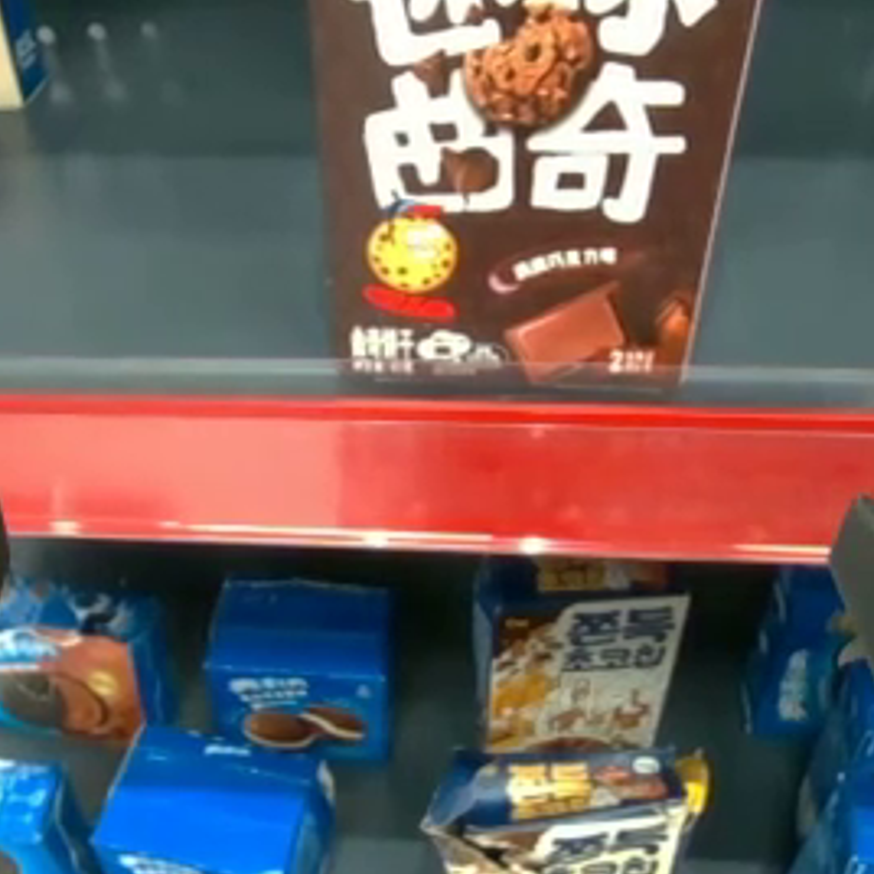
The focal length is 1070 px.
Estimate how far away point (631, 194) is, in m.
0.237
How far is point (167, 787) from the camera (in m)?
0.558
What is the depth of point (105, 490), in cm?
30.0
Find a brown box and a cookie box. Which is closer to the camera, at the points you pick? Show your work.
Brown box: pixel (526, 109), depth ~ 22.7 cm
Cookie box: pixel (216, 826), depth ~ 54.3 cm
Comparison: 22.7 < 54.3
Closer: brown box
